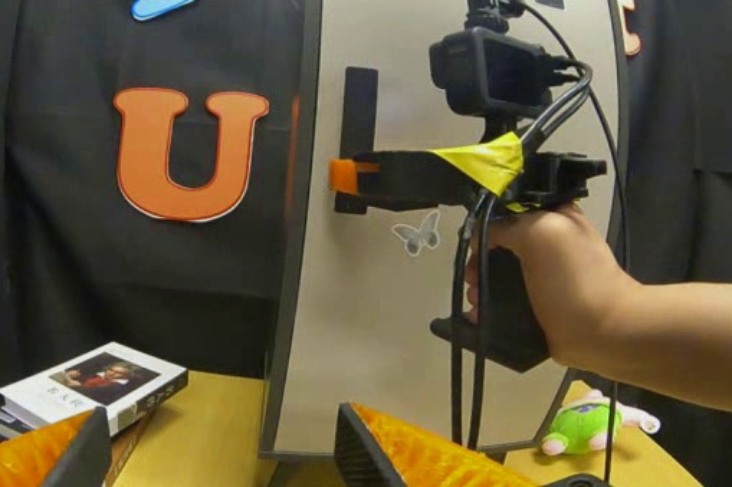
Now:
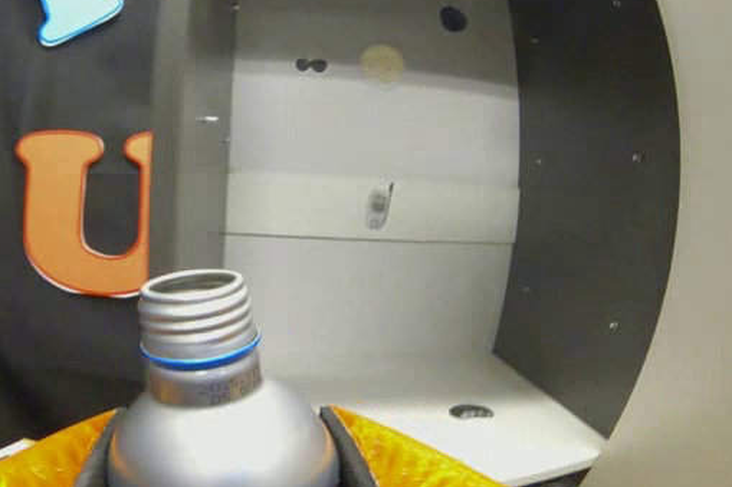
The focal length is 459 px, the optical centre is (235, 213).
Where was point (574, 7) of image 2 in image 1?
hidden
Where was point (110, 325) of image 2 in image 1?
[187, 245]
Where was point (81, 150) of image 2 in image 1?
[169, 103]
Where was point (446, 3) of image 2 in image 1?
hidden
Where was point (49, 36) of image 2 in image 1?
[141, 12]
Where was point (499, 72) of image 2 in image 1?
hidden
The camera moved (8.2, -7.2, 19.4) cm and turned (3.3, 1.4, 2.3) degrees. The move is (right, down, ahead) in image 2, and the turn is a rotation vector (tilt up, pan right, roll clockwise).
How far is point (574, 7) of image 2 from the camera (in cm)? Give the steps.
Same point in image 1: hidden, so can't triangulate
Depth by eye ≈ 31.4 cm
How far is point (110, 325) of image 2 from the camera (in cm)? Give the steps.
Same point in image 1: (187, 245)
Lens distortion: too large to triangulate
Depth by eye ≈ 65.6 cm
